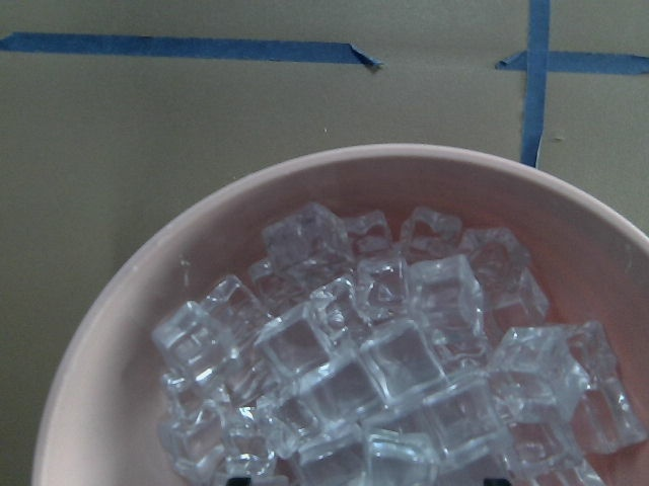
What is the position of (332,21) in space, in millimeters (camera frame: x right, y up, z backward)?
(3, 108, -230)

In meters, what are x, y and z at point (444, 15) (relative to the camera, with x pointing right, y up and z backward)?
(0.058, 0.110, -0.228)

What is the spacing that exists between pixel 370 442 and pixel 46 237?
18.6 centimetres

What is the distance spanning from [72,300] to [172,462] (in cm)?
10.3

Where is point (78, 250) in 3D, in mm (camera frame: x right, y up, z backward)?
(-123, -5, -234)

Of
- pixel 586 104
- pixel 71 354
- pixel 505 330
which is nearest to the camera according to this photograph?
pixel 71 354

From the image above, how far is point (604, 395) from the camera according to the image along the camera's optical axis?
162 millimetres

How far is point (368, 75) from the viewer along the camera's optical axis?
22.9cm

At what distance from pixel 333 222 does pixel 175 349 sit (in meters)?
0.072

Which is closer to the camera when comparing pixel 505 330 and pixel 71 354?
pixel 71 354

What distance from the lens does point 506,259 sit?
6.62 inches

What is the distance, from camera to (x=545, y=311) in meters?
0.174

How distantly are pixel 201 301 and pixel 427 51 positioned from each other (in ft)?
0.521

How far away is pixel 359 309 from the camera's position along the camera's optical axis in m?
0.171

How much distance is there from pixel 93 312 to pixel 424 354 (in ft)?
0.344

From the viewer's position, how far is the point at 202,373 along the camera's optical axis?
0.560 feet

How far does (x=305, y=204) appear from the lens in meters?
0.160

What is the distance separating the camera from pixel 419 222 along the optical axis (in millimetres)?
172

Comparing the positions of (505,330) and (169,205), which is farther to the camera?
(169,205)

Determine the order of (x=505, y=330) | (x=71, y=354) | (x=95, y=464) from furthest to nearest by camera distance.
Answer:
1. (x=505, y=330)
2. (x=95, y=464)
3. (x=71, y=354)

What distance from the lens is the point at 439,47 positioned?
0.228 m

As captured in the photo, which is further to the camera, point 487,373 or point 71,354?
point 487,373
